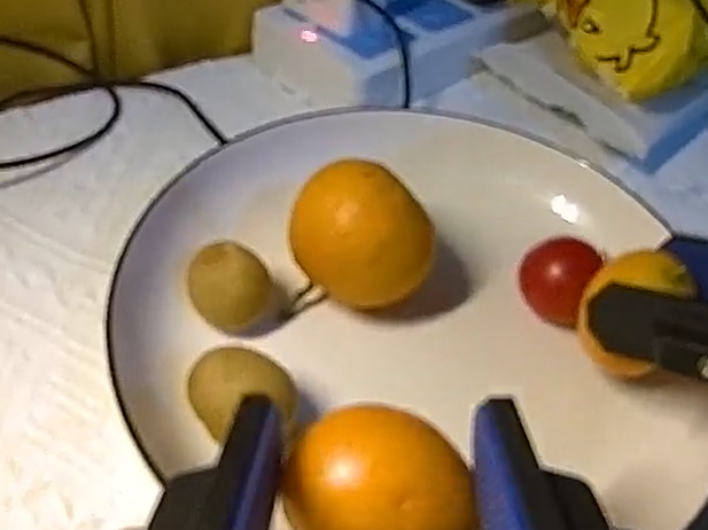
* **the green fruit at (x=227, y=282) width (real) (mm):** 23
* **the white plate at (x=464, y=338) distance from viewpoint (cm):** 21
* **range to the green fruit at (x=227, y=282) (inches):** 7
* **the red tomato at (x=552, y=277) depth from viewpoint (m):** 0.20
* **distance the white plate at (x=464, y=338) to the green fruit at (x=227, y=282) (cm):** 7
